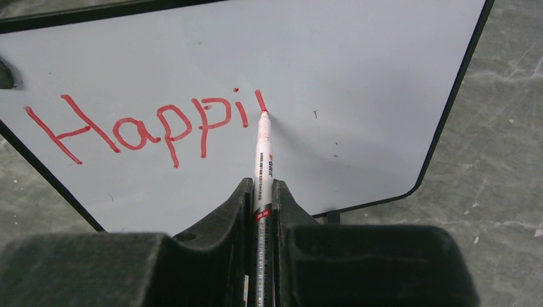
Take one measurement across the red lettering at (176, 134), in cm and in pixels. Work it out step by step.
True size: about 1.9 cm
Opposite edges: (164, 138), (191, 130)
Size in the image = sqrt((191 - 164)^2 + (138 - 130)^2) = 28 px
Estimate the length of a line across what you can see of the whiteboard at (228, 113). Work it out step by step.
True size: about 28.8 cm
Opposite edges: (23, 142), (454, 82)
Size in the image = sqrt((454 - 23)^2 + (142 - 82)^2) = 435 px
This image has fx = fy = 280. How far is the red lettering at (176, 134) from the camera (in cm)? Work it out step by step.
Distance from the camera = focal length * true size / size in the image = 280 * 1.9 / 28 = 19.0 cm
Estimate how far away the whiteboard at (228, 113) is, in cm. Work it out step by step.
Distance from the camera = focal length * true size / size in the image = 280 * 28.8 / 435 = 18.5 cm
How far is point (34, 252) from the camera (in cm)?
3.5
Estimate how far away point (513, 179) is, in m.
0.325
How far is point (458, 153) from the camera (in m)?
0.327
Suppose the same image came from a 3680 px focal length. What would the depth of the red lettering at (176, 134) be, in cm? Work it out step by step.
Distance from the camera = focal length * true size / size in the image = 3680 * 1.9 / 28 = 249.7 cm
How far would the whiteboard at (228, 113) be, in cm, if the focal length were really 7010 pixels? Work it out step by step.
Distance from the camera = focal length * true size / size in the image = 7010 * 28.8 / 435 = 464.1 cm
